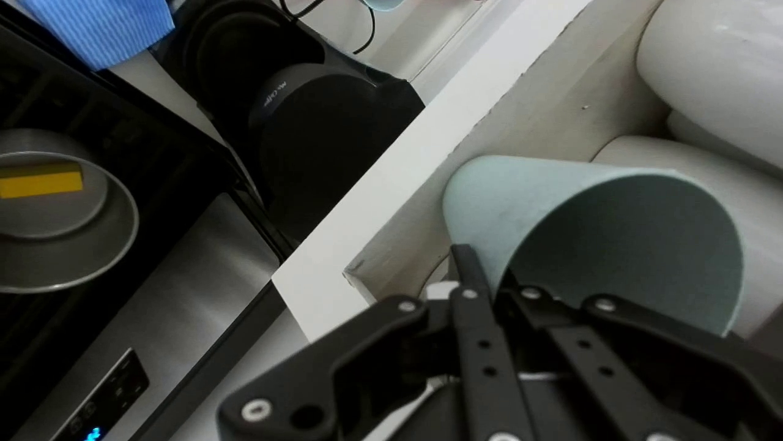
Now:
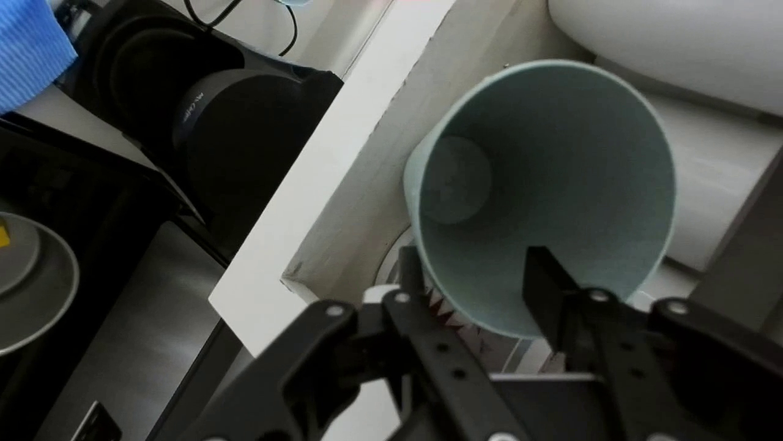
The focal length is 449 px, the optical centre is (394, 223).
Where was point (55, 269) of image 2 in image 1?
[117, 218]
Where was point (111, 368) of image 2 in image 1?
[148, 320]
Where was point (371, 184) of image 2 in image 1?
[438, 200]
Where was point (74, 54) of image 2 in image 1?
[172, 25]
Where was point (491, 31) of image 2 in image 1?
[578, 74]
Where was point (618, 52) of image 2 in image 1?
[700, 113]
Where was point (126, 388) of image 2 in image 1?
[159, 342]
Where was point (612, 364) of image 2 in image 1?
on the gripper
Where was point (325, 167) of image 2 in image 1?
[400, 177]
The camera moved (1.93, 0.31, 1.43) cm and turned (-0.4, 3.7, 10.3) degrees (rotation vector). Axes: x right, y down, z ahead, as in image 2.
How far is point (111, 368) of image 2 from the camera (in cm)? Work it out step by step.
Match in image 1: (148, 320)
Lens distortion: small
With the camera's turn undone = (148, 320) rotated by (0.4, -3.7, -10.3) degrees = (132, 367)
Disparity in x = 132 - 111 = 21 px
Pixels from centre = 132 - 394 = -262 px
Depth = (focal length * move right - pixels from centre * move ahead) / disparity = (449 * 1.93 - (-262) * 1.43) / 21 = (866.57 - (-374.66)) / 21 = 1241.23 / 21 = 59.1 cm
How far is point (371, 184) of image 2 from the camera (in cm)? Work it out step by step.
Match in image 1: (438, 200)
Lens distortion: small
With the camera's turn undone = (438, 200) rotated by (0.4, -3.7, -10.3) degrees = (404, 192)
Disparity in x = 404 - 371 = 33 px
Pixels from centre = 404 - 394 = 10 px
Depth = (focal length * move right - pixels from centre * move ahead) / disparity = (449 * 1.93 - 10 * 1.43) / 33 = (866.57 - 14.3) / 33 = 852.27 / 33 = 25.8 cm
